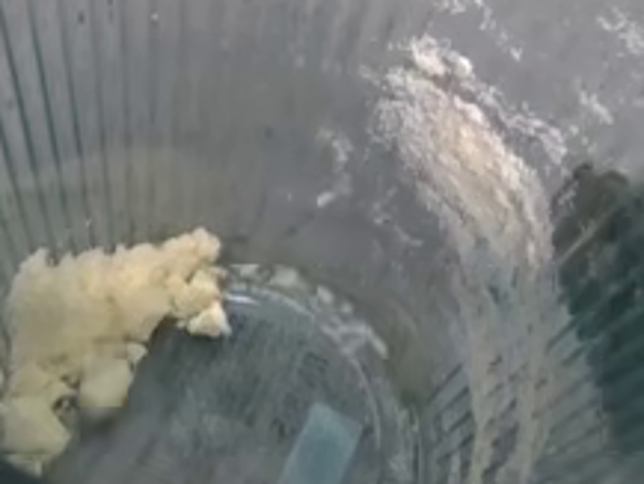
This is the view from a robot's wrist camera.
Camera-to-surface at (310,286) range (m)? about 0.162 meters
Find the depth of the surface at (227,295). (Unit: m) about 0.160 meters
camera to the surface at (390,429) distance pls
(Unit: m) about 0.153 meters
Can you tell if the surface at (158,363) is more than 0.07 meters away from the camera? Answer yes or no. yes
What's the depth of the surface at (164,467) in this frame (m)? about 0.147 meters
